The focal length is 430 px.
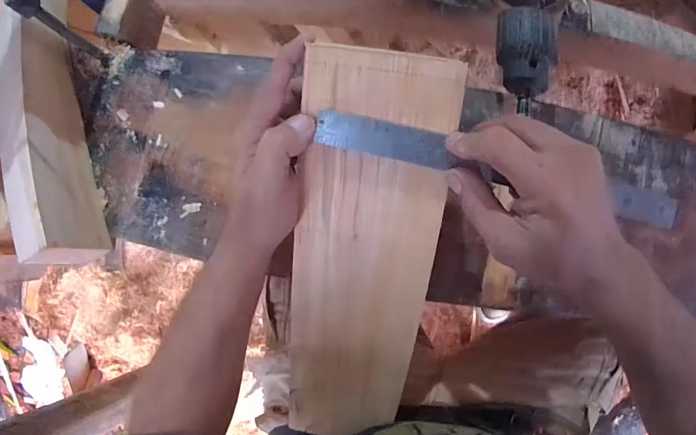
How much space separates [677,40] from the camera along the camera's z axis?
0.39 metres

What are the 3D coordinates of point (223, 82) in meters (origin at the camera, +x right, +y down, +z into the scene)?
(-0.139, -0.148, 0.446)

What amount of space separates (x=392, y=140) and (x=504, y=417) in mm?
374

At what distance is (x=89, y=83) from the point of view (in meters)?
0.46

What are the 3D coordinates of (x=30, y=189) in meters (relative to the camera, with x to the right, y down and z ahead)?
(-0.309, -0.020, 0.333)

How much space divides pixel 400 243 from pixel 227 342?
0.16 m

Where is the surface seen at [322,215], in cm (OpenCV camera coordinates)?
(-2.0, -0.1, 33.3)

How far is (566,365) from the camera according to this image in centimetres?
47.3

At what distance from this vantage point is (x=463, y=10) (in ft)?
1.44

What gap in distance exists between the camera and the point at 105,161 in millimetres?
452

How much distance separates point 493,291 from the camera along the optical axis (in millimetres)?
398

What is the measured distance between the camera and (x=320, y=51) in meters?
0.28

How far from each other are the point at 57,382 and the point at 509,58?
5.446ft

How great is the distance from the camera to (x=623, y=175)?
0.40m

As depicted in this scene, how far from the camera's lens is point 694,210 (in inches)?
15.33

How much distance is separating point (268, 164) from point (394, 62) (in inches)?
4.42
